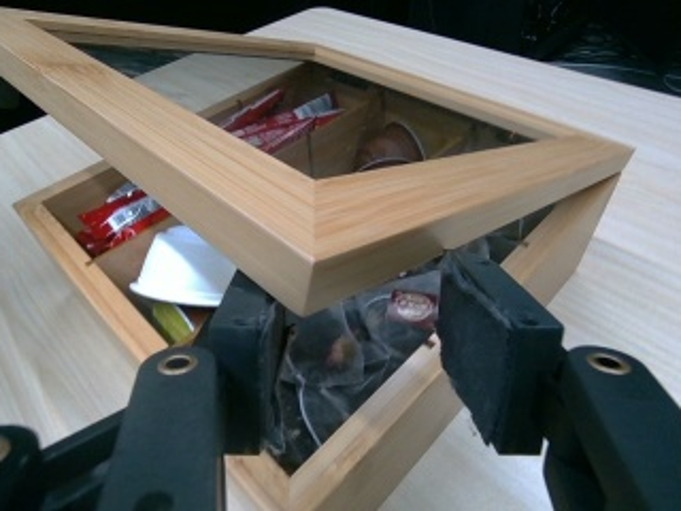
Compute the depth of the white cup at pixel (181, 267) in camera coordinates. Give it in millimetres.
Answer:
205
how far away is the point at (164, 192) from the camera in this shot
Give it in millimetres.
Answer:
92
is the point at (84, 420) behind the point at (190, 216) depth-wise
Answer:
Yes
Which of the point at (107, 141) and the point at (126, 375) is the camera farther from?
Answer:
point at (126, 375)
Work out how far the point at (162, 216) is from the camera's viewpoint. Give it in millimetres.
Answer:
229
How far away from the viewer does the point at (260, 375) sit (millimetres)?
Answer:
71
